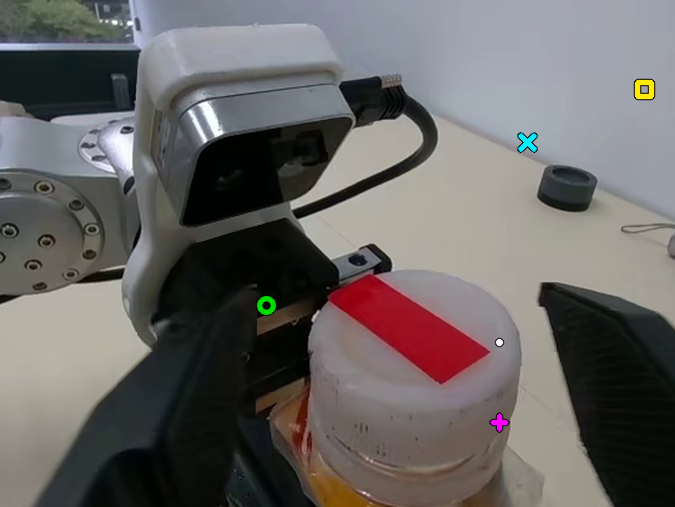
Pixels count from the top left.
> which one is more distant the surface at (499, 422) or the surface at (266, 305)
surface at (266, 305)
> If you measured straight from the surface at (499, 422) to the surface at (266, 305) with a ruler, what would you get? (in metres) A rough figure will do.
0.07
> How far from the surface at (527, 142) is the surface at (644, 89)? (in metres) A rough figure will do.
0.17
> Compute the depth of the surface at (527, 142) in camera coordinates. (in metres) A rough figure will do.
0.72
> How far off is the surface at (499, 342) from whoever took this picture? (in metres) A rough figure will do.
0.10
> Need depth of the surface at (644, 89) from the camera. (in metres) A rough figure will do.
0.57
